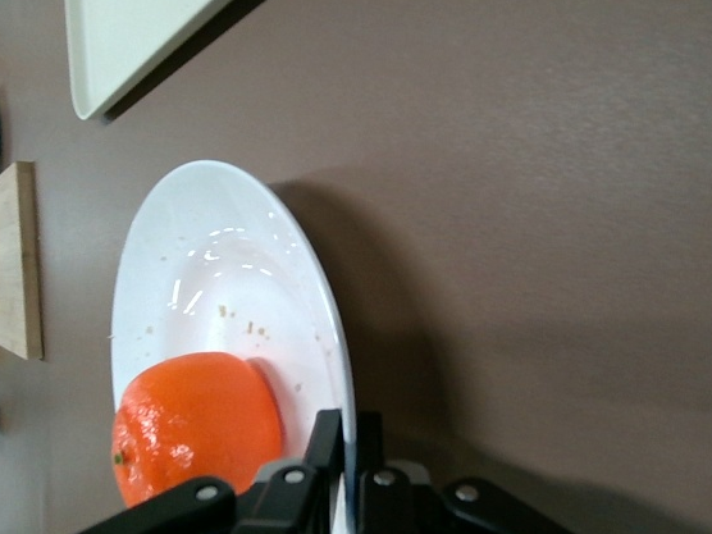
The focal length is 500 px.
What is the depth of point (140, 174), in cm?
34.5
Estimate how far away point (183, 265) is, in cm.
24.5
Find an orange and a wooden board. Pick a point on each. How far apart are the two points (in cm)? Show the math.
Orange: pixel (199, 414), depth ≈ 18.0 cm
Wooden board: pixel (14, 311), depth ≈ 64.2 cm
Difference across the image ≈ 41.8 cm
Depth difference = 64.2 - 18.0 = 46.2 cm
Total distance = sqrt(difference across the image^2 + depth difference^2) = sqrt(41.8^2 + 46.2^2) = 62.3 cm
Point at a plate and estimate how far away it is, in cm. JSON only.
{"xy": [222, 273], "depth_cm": 23.6}
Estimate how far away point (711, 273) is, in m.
0.11
